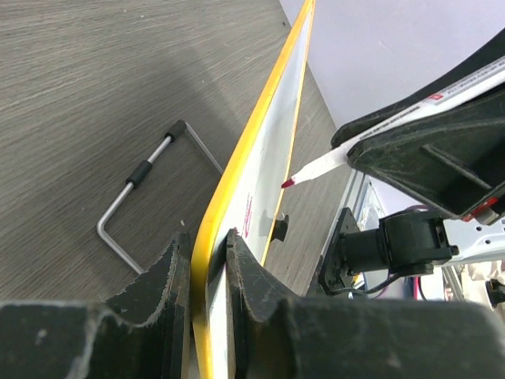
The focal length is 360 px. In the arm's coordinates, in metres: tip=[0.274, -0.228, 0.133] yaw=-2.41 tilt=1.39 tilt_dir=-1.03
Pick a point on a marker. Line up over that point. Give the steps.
Marker: pixel (489, 76)
Going straight down, the gripper lands at: (67, 282)
Offset right in the image ≈ 0.073 m
Offset up in the image ≈ 0.071 m
Image right, in the arm's axes = (cos(yaw), sin(yaw)) = (cos(-2.41), sin(-2.41)) = (-0.744, -0.668)
Image up, in the arm's axes = (-sin(yaw), cos(yaw)) = (0.668, -0.744)
Move = offset right × image right + offset up × image up = 0.073 × (-0.744, -0.668) + 0.071 × (0.668, -0.744) = (-0.007, -0.102) m
Goal = tip + move = (0.274, -0.228) + (-0.007, -0.102) = (0.267, -0.330) m
Length of the move = √((-0.007)² + (-0.102)²) = 0.102 m
Lined up before moving (within 0.02 m)? 0.102 ≥ 0.02, so no
